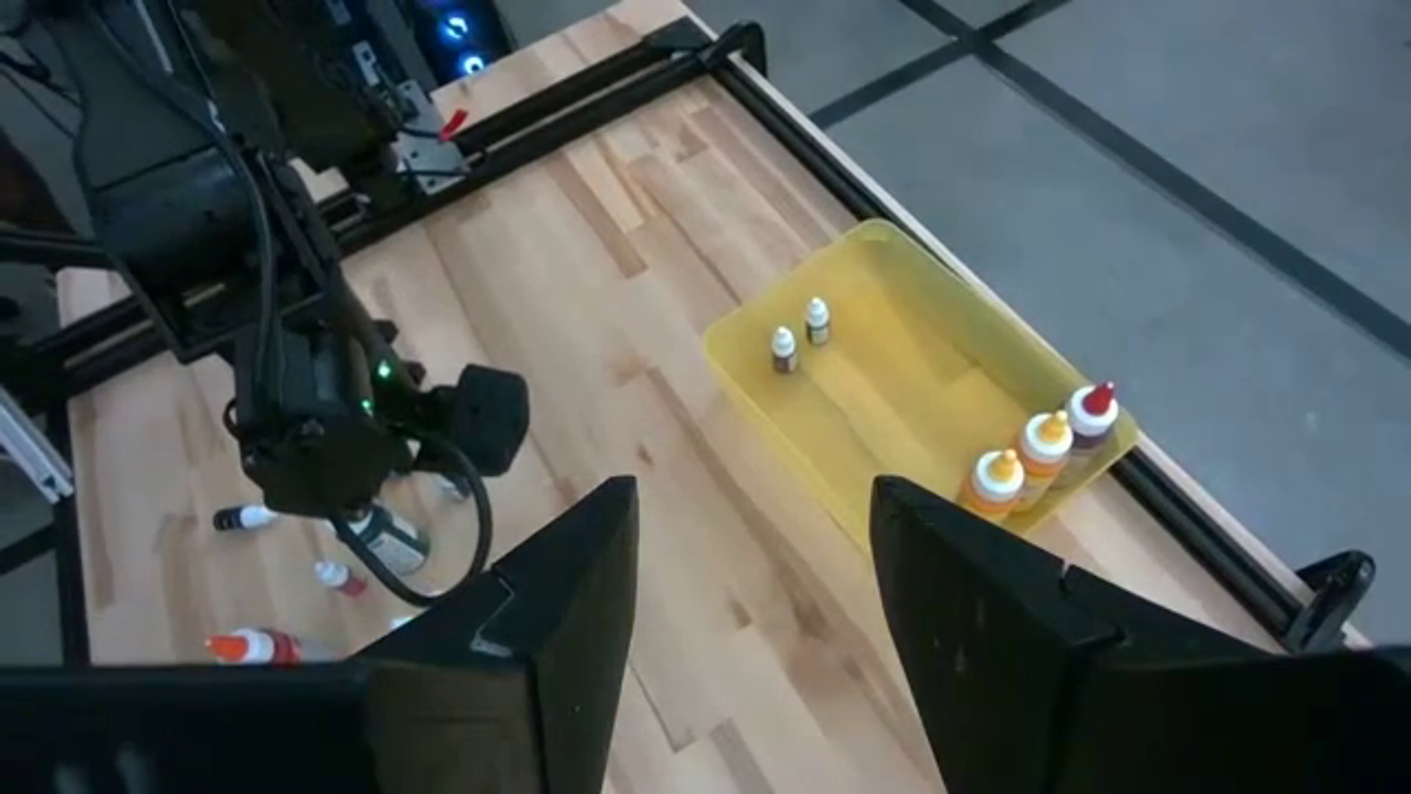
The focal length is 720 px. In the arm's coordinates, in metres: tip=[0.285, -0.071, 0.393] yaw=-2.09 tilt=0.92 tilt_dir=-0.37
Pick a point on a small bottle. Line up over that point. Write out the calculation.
Small bottle: pixel (1046, 440)
Spot straight below the gripper: (838, 749)
Gap right in the picture: about 0.139 m
Gap up in the picture: about 0.156 m
Picture right, in the arm's axes = (cos(yaw), sin(yaw)) = (cos(-2.09), sin(-2.09)) = (-0.496, -0.868)
Picture up, in the arm's axes = (-sin(yaw), cos(yaw)) = (0.868, -0.496)
Move = gap right * picture right + gap up * picture up = 0.139 * (-0.496, -0.868) + 0.156 * (0.868, -0.496) = (0.066, -0.198) m
New position = tip + move = (0.285, -0.071) + (0.066, -0.198) = (0.351, -0.269) m
Length of the move = sqrt(0.066^2 + (-0.198)^2) = 0.209 m
Already lined up (within 0.02 m)? 0.209 >= 0.02, so no
